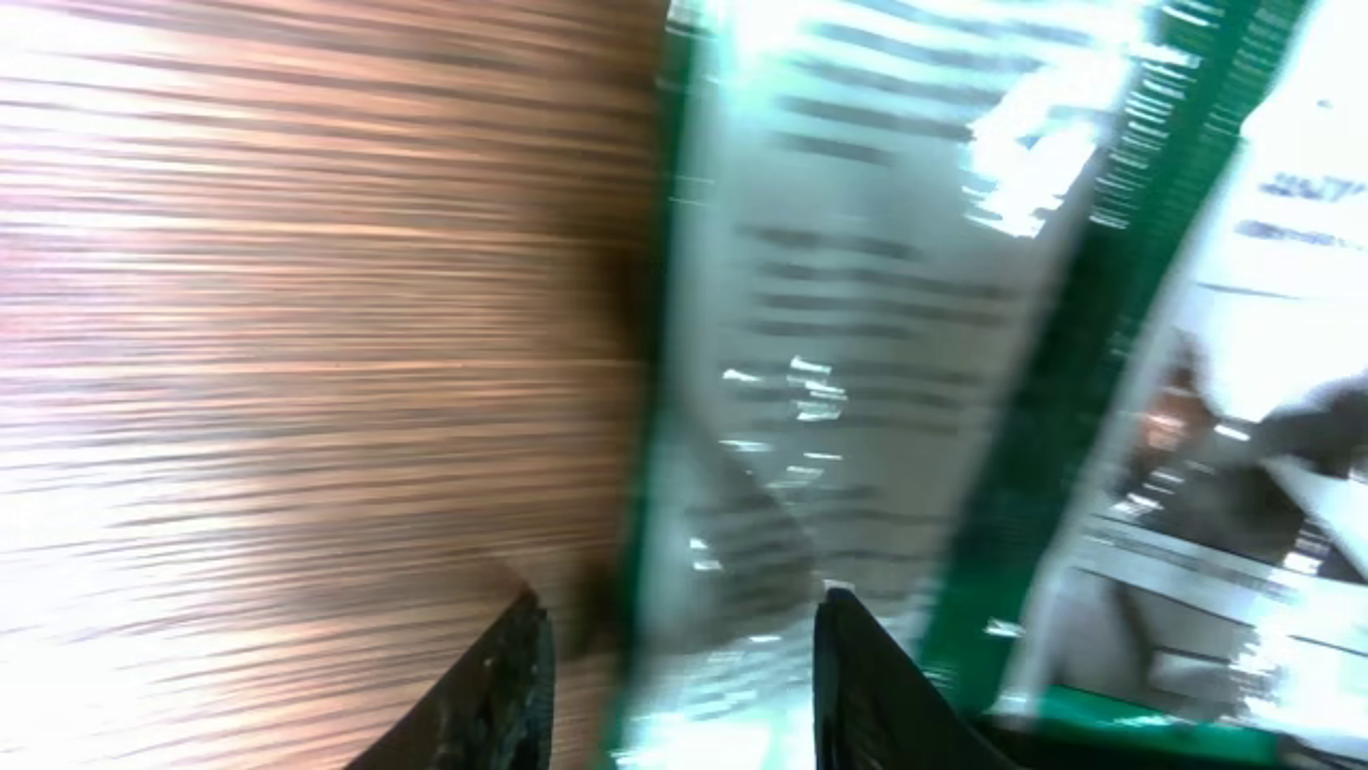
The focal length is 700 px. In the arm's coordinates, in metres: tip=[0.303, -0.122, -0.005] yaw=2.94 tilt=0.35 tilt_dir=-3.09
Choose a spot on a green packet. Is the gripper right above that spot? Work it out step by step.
Green packet: pixel (947, 159)
Going straight down, the gripper lands at: (662, 598)
Offset right in the picture ≈ 0.037 m
Offset up in the picture ≈ 0.062 m
Picture right, in the arm's axes = (cos(yaw), sin(yaw)) = (cos(2.94), sin(2.94)) = (-0.980, 0.200)
Picture up, in the arm's axes = (-sin(yaw), cos(yaw)) = (-0.200, -0.980)
Move = offset right × picture right + offset up × picture up = 0.037 × (-0.980, 0.200) + 0.062 × (-0.200, -0.980) = (-0.049, -0.053) m
New position = tip + move = (0.303, -0.122) + (-0.049, -0.053) = (0.254, -0.175) m
Distance to move = √((-0.049)² + (-0.053)²) = 0.072 m
Lined up (within 0.02 m)? 0.072 ≥ 0.02, so no
